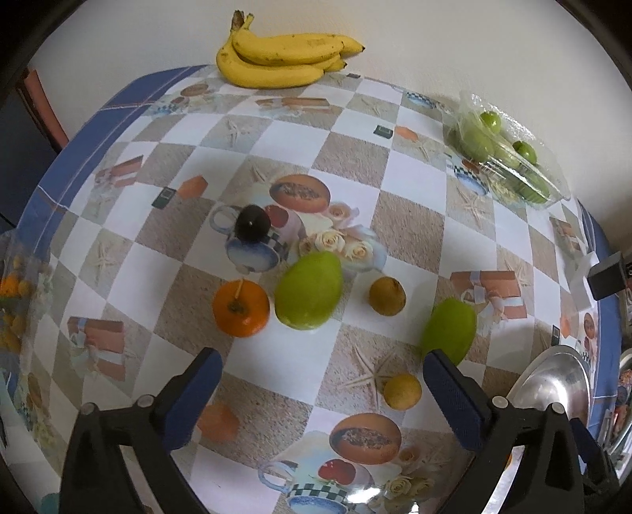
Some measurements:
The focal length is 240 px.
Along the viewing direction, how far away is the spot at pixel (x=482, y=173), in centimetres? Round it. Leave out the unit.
23

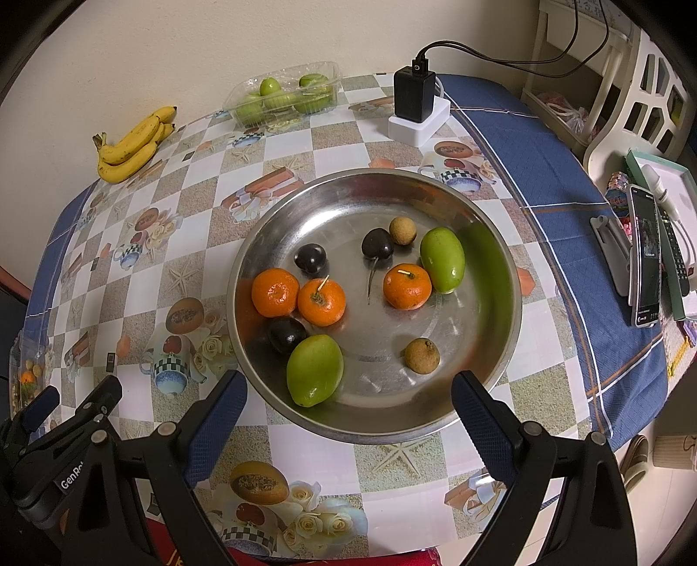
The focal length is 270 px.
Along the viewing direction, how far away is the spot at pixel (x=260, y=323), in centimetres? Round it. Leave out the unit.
21

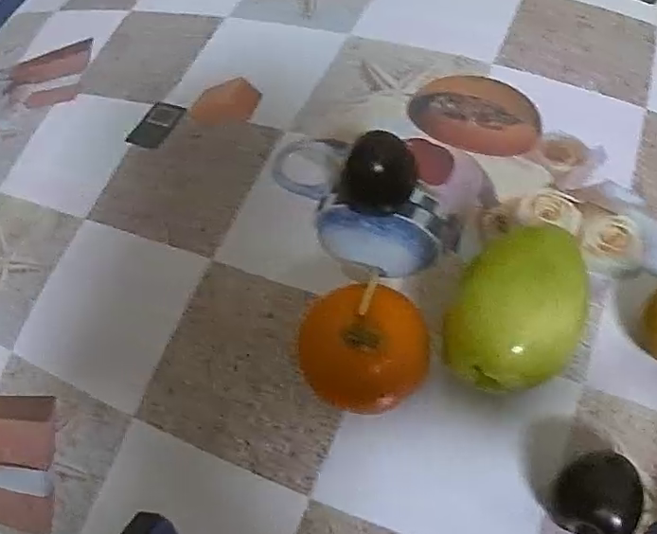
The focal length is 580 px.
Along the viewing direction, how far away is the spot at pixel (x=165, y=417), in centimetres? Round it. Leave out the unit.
18

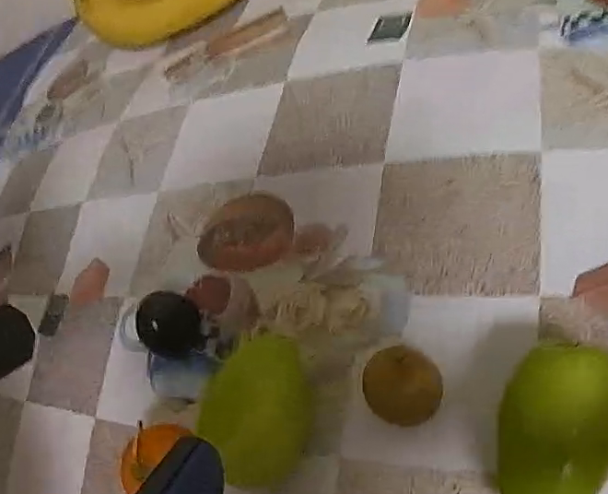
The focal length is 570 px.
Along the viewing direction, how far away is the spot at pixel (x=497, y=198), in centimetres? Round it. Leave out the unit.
20

